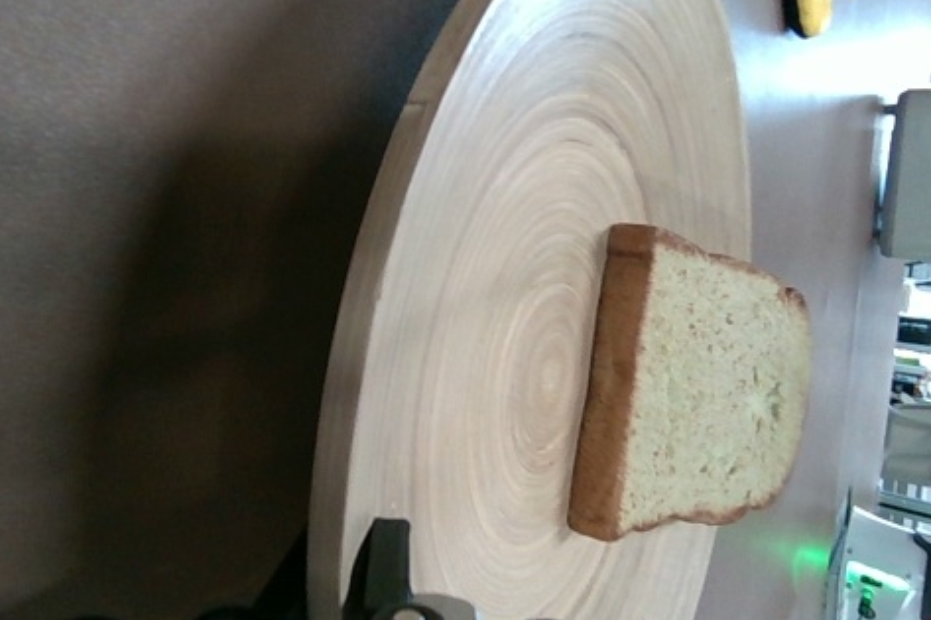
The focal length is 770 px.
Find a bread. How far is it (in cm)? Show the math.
Location: (707, 388)
Edge pixels: (677, 520), (717, 255)
Apparent size = sqrt((717 - 677)^2 + (520 - 255)^2) = 268 px
Real size ≈ 10.6 cm
Distance = focal length * real size / apparent size = 770 * 10.6 / 268 = 30.5 cm
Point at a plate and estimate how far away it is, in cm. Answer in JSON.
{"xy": [550, 248], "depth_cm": 24.9}
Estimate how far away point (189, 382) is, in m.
0.153
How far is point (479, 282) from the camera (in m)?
0.217
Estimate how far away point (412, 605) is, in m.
0.124
